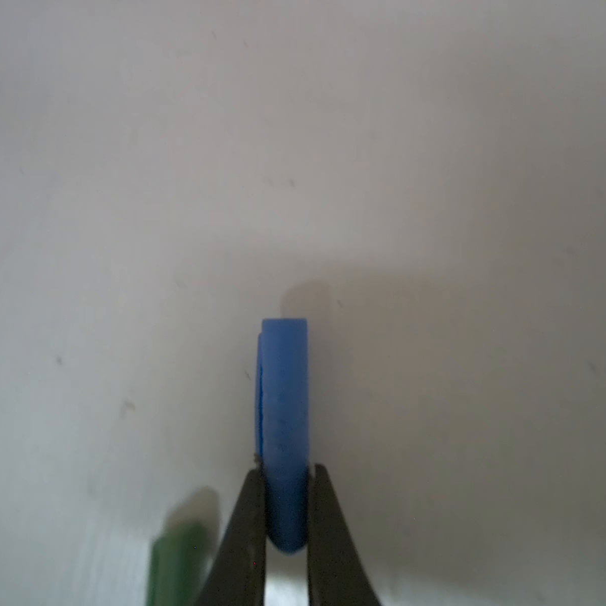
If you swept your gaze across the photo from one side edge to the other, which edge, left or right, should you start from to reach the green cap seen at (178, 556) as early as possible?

Left

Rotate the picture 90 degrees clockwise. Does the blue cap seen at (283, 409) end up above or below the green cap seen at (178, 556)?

Below

